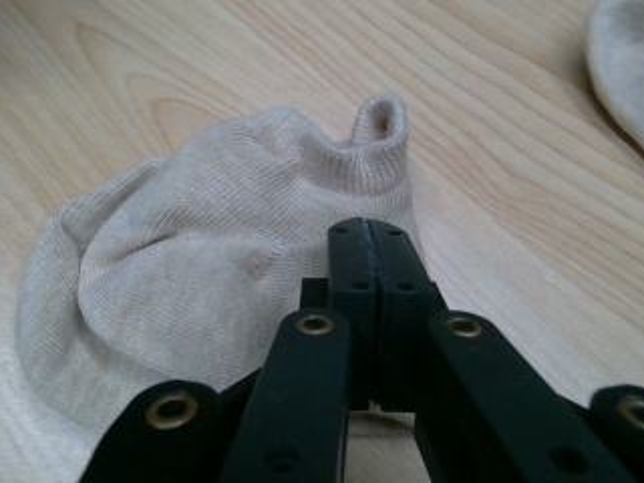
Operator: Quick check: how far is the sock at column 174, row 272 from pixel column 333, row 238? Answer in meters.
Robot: approx 0.032 meters
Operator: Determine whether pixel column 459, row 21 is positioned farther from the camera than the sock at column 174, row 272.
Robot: Yes.
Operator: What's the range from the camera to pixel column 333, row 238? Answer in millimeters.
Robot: It's about 88 millimeters away.
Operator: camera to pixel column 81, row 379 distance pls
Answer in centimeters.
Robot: Close to 8.3 centimeters.
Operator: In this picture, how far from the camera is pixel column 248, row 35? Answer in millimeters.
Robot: Pixel column 248, row 35 sits about 155 millimeters away.
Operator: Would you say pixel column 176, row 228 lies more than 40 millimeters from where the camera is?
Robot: Yes.
